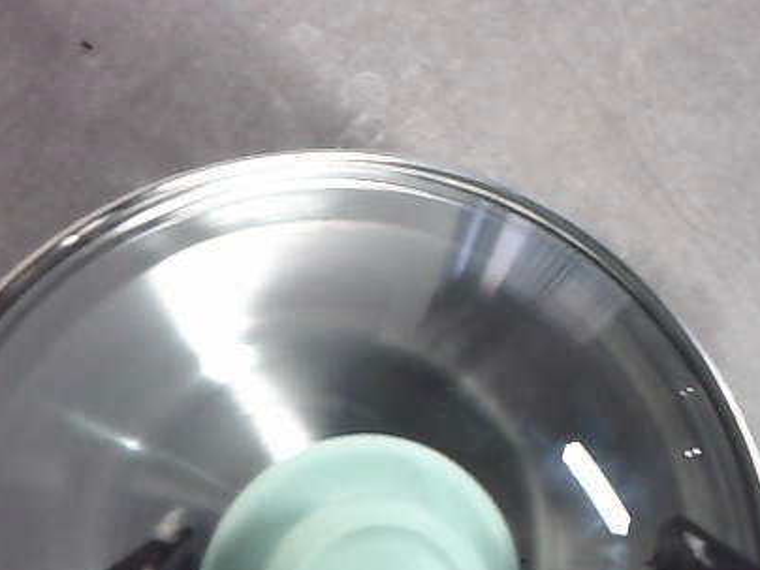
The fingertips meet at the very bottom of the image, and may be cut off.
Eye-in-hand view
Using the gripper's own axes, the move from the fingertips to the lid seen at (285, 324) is 27 mm to the left, 20 mm up and 42 mm forward.
